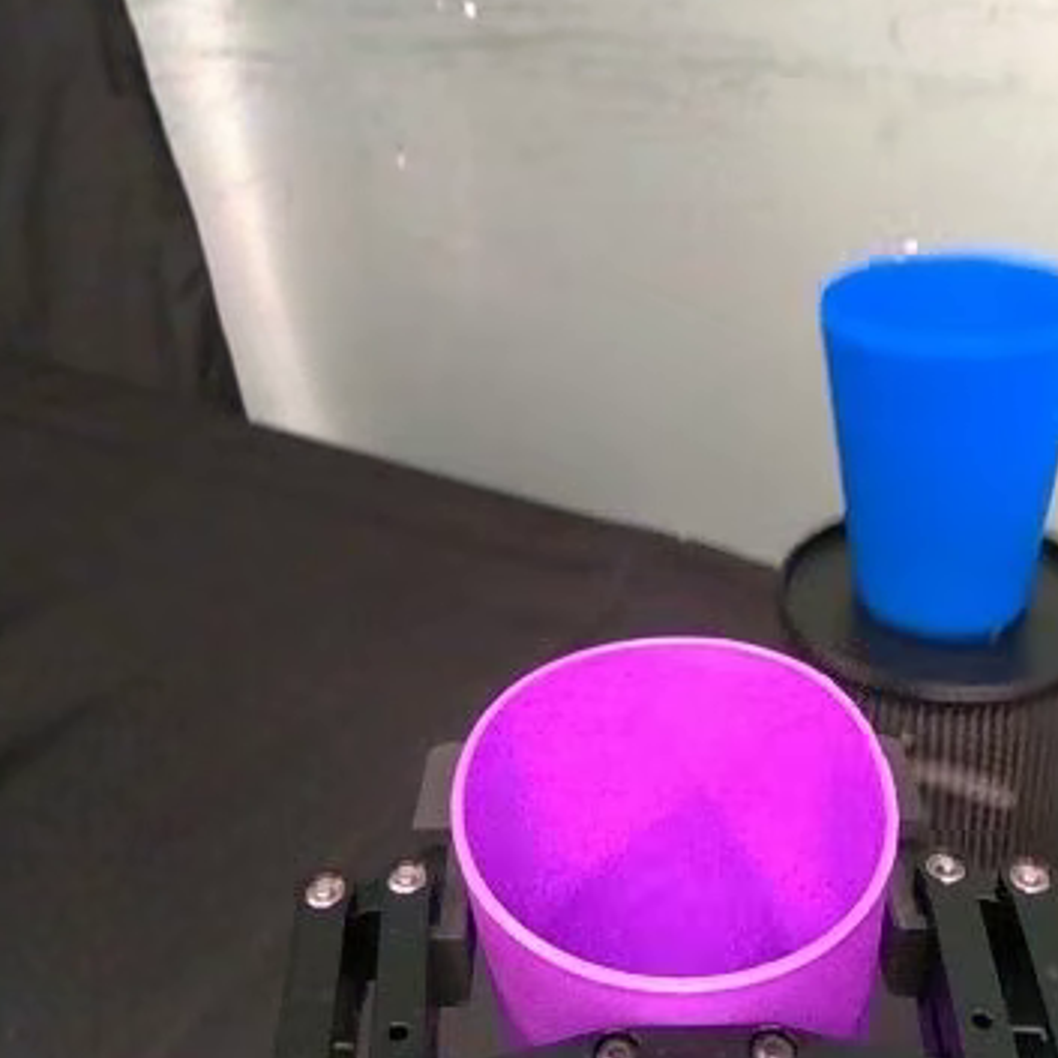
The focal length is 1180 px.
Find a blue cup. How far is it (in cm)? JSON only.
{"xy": [957, 352], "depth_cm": 25.2}
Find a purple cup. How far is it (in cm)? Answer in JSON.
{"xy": [672, 810], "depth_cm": 16.3}
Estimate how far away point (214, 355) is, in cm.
100.4
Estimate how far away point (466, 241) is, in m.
0.93
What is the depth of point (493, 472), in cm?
102.7
